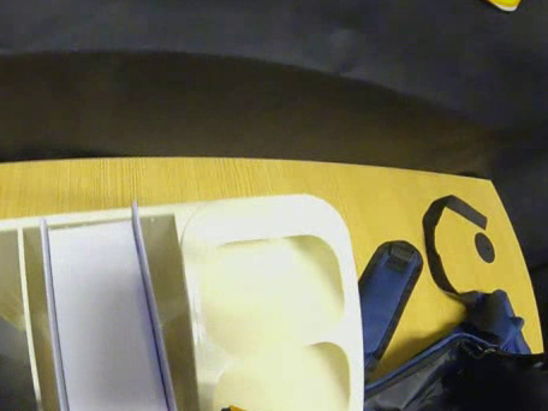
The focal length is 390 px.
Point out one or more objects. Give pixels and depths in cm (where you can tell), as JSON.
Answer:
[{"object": "white bookshelf", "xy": [273, 302], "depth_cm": 15.7}, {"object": "upright book", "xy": [119, 387]}]

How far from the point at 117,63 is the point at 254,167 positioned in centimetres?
19.7

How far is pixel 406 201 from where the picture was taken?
0.48 metres

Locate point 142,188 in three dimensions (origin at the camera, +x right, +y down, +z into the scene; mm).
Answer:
(-124, -20, 347)

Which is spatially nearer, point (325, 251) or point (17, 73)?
point (325, 251)

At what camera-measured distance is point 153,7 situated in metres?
0.23

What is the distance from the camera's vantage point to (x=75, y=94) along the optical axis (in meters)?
0.27

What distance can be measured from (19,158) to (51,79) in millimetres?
124

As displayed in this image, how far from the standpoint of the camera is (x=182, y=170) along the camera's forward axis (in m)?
0.38

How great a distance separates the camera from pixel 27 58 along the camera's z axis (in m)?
0.22

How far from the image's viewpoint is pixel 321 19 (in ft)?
0.89

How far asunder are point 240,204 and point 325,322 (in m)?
0.07

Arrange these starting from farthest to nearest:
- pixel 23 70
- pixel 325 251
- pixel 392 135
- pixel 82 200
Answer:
pixel 392 135
pixel 82 200
pixel 23 70
pixel 325 251

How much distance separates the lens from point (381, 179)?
0.49 m

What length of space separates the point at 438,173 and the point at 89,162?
1.608ft

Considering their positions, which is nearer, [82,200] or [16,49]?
[16,49]

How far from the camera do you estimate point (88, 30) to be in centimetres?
22.5

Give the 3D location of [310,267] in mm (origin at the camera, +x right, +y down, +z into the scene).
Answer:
(17, 31, 171)
